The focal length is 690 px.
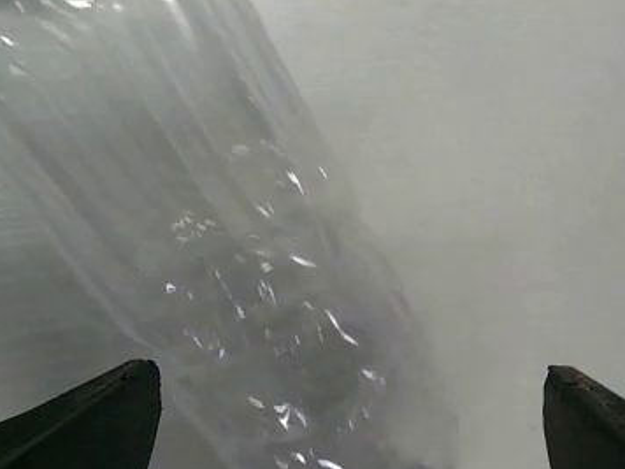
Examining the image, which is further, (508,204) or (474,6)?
(508,204)

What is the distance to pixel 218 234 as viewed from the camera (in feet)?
0.646

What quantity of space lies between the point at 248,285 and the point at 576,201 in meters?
0.114

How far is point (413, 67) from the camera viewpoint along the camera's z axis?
0.199 m

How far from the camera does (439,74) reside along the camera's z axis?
0.664ft

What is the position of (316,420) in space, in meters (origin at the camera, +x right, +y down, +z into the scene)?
(0.002, 0.061, 0.223)

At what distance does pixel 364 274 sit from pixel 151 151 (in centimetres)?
7.2

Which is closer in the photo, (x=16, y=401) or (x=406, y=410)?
(x=16, y=401)

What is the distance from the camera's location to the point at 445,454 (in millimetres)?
243

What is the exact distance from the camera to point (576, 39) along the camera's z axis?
0.694 feet

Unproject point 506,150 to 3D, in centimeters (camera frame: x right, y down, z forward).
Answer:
(6.1, -2.6, 21.5)

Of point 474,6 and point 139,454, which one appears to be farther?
point 474,6

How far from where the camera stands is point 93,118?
0.180m

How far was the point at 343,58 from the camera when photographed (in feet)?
0.634

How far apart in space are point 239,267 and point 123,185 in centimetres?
3.9

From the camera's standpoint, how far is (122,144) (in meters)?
0.184

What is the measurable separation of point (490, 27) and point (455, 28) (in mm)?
12

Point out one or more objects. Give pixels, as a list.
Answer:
- clear bottle (176, 206)
